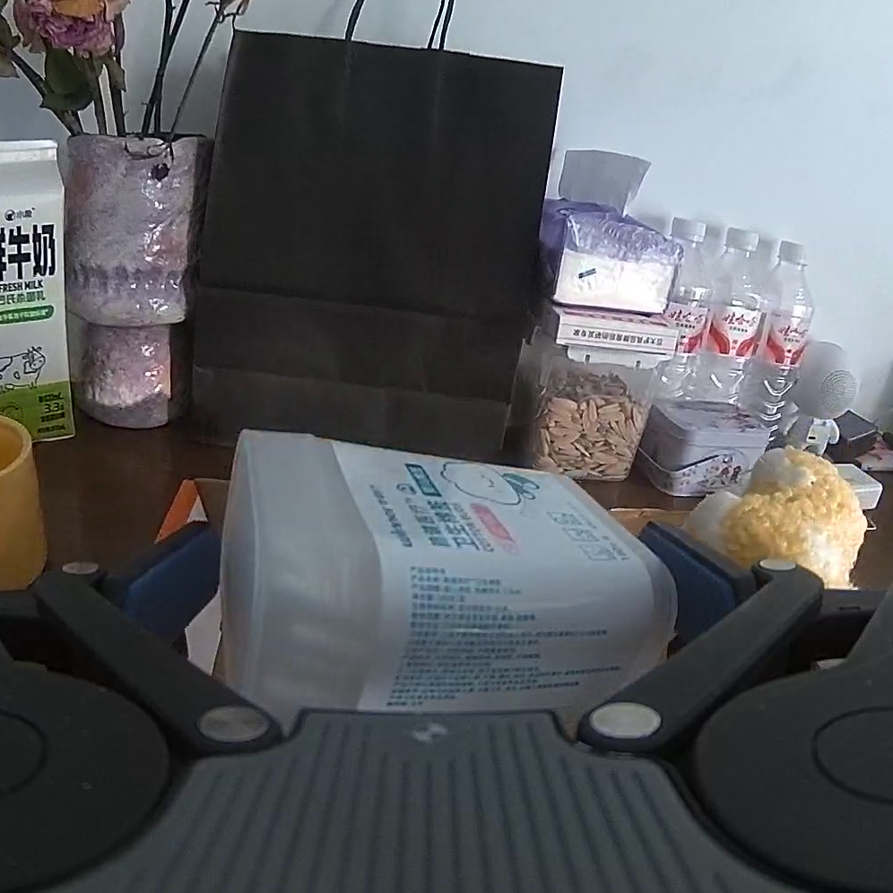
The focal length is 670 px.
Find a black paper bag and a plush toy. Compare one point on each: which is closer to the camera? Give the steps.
Black paper bag: at (383, 232), depth ≈ 49.7 cm
Plush toy: at (786, 510), depth ≈ 18.5 cm
Comparison: 18.5 < 49.7
Closer to the camera: plush toy
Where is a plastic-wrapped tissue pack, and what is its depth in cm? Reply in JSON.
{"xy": [612, 258], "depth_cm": 48.7}
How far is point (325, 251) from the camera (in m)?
0.500
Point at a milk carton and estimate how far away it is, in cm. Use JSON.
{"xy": [20, 286], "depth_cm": 42.9}
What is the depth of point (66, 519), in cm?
39.2
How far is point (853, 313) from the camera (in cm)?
66.2
